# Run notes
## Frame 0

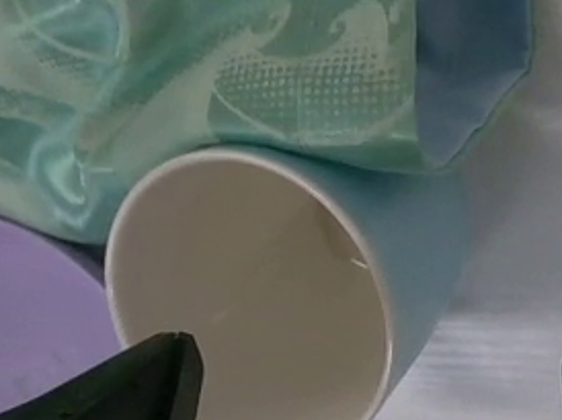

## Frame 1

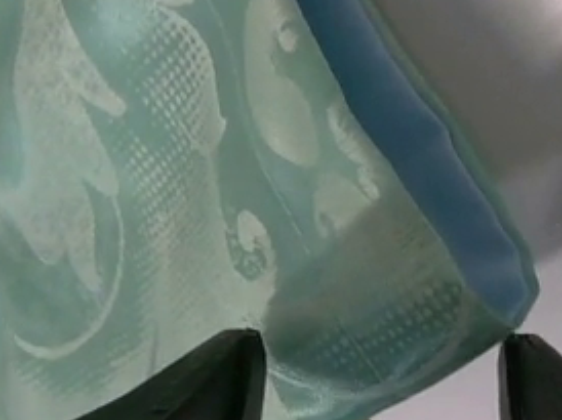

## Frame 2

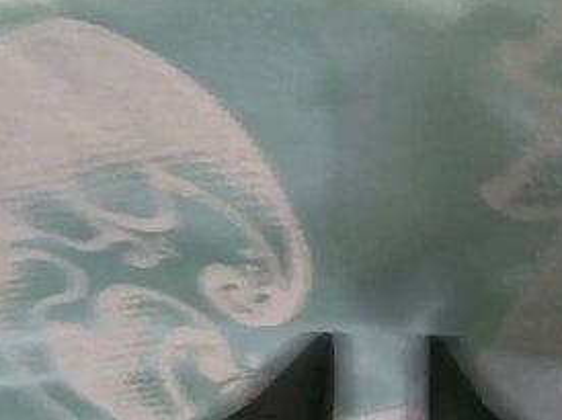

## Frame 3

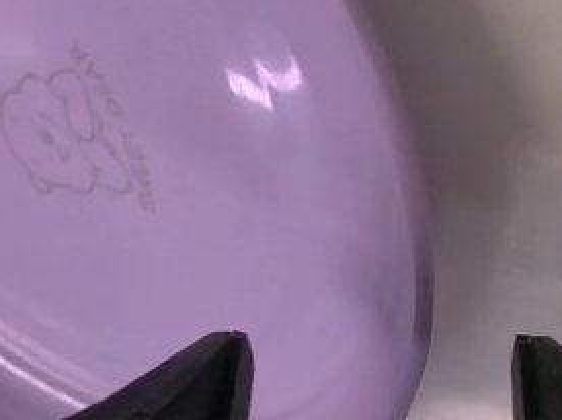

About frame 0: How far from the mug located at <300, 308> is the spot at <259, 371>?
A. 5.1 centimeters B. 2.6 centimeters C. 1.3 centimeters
B
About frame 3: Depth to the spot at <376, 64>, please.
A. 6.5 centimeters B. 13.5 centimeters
B
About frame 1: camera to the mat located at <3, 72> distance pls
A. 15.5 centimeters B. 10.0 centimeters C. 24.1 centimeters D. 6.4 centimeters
C
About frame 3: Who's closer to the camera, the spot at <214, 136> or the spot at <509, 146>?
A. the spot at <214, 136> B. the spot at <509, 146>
B
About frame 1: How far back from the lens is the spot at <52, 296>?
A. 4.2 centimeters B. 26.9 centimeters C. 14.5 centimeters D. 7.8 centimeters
B
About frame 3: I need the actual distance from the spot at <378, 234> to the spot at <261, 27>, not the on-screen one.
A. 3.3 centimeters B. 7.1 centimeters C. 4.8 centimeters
C
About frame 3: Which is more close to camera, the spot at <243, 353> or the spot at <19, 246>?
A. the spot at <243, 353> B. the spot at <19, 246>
A
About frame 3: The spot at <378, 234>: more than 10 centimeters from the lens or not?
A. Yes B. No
A
